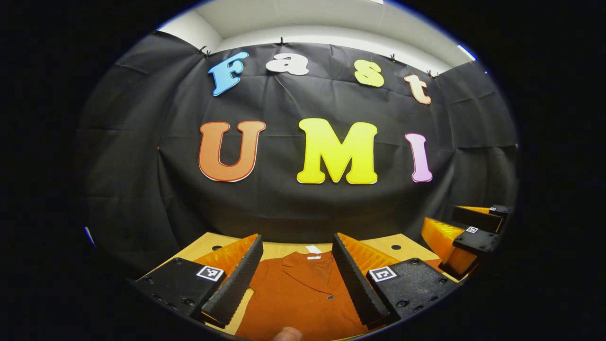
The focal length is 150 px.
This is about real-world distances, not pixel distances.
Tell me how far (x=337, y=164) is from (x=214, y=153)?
53.1 cm

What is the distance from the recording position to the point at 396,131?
1.956 ft

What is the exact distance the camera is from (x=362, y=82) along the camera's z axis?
0.597 metres

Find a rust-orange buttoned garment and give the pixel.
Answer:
(298,294)

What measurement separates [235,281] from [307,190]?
1.766 ft

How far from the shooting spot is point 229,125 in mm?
584

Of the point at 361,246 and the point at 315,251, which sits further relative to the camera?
the point at 315,251

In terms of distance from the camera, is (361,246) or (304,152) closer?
(361,246)

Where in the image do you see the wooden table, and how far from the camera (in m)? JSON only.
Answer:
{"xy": [208, 242], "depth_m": 0.558}

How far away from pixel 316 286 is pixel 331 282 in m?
0.054

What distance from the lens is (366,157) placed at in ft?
1.956

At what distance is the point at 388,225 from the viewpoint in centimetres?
63.9

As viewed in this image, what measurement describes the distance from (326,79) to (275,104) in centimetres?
28.9

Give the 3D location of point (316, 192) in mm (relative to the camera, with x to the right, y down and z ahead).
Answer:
(57, 84, 597)

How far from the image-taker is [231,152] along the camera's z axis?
0.586 metres

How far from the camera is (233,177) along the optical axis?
0.586 meters

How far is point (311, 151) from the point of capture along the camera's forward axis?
0.594 metres

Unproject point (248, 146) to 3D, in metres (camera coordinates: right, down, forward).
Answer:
(-0.219, -0.132, 0.589)
